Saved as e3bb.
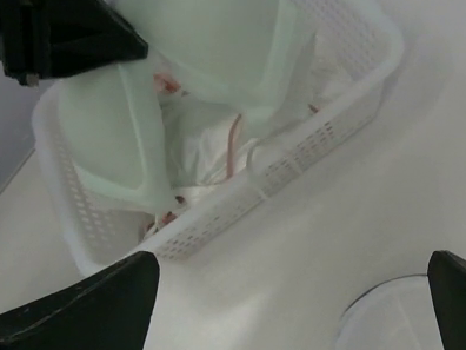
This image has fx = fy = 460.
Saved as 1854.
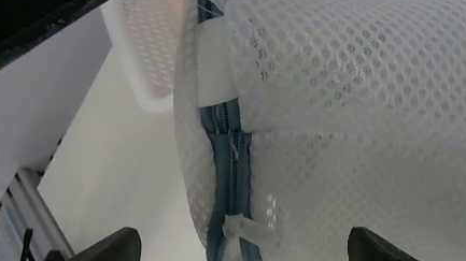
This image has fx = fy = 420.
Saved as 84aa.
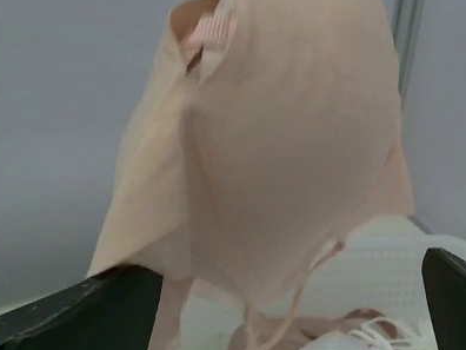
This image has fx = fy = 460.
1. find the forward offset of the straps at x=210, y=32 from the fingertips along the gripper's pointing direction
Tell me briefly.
That'd be 0.027 m.
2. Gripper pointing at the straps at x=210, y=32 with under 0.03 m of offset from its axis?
No.
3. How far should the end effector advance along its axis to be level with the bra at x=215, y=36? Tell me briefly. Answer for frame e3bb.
Something like 0.206 m.
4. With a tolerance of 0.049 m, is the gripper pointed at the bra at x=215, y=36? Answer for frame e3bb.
No.
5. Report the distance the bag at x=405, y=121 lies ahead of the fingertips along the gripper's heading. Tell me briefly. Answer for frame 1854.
Roughly 0.023 m ahead of the tips.
